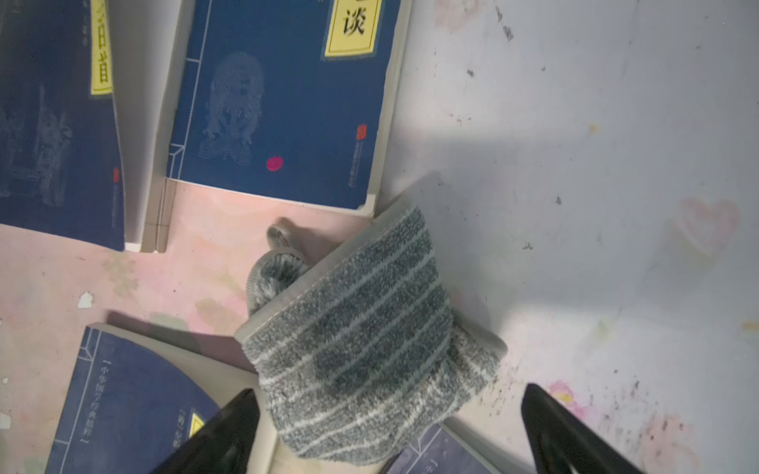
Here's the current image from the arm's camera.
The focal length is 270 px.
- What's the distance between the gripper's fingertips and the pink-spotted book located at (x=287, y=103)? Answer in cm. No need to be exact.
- approximately 15 cm
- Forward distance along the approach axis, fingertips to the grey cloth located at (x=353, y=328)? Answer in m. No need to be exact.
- approximately 0.03 m
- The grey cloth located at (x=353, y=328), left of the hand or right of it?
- left
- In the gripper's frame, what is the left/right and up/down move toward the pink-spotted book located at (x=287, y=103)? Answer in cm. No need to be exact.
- left by 6 cm; up by 9 cm
